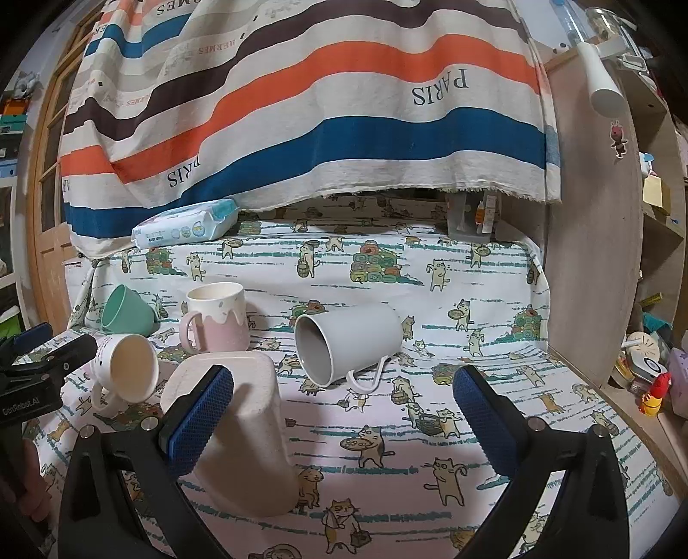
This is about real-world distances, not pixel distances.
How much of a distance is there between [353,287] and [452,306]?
0.162 m

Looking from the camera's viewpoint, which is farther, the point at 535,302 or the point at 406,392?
the point at 535,302

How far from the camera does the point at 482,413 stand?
0.254 ft

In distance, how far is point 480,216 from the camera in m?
0.347

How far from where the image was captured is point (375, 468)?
0.173 metres

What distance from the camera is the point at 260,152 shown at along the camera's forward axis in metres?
0.388

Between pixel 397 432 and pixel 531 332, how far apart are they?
1.139 feet

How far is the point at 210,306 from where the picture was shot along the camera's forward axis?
295 millimetres

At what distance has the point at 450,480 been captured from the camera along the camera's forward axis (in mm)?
154

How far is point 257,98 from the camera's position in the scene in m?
0.346

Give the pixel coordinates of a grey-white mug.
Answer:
(351, 344)

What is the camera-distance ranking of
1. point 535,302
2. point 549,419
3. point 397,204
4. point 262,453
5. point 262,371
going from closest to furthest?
1. point 262,453
2. point 262,371
3. point 549,419
4. point 535,302
5. point 397,204

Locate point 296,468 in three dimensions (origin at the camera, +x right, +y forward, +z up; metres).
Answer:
(-0.038, 0.173, -0.141)

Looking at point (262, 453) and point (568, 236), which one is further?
point (568, 236)

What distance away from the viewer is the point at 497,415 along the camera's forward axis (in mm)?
68

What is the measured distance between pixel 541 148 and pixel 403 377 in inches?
15.42

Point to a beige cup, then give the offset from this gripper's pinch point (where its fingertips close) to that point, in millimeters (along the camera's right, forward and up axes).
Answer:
[241, 434], offset (-51, -22, -33)

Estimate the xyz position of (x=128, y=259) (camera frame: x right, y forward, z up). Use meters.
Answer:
(-0.437, 0.401, 0.063)

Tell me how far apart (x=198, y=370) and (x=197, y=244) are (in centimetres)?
33.5
